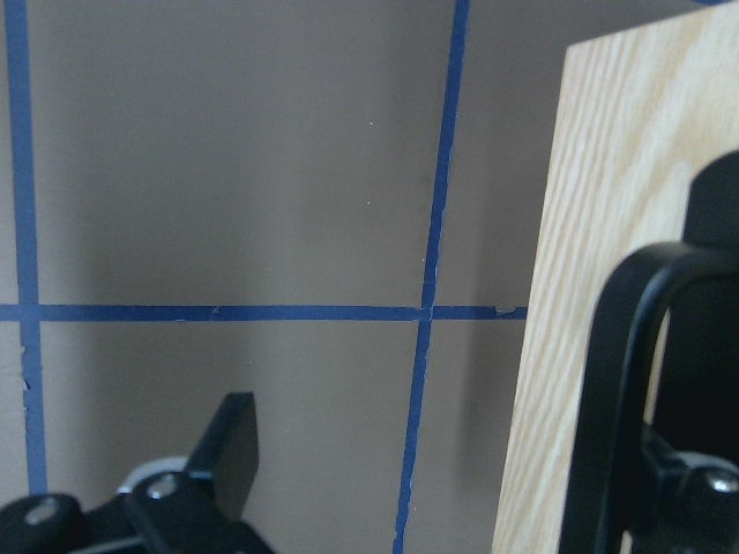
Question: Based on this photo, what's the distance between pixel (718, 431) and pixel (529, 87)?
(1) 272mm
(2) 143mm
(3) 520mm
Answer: 1

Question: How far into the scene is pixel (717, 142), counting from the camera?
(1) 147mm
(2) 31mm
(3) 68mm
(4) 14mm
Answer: 1

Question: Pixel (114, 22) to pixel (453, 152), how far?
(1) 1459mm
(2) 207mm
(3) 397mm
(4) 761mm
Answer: 2

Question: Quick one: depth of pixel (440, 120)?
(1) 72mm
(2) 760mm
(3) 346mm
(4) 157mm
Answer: 3

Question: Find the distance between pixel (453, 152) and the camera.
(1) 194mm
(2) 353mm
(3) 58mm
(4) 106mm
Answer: 2

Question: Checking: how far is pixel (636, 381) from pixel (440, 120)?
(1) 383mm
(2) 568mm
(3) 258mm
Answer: 3

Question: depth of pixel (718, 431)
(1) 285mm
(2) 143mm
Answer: 2

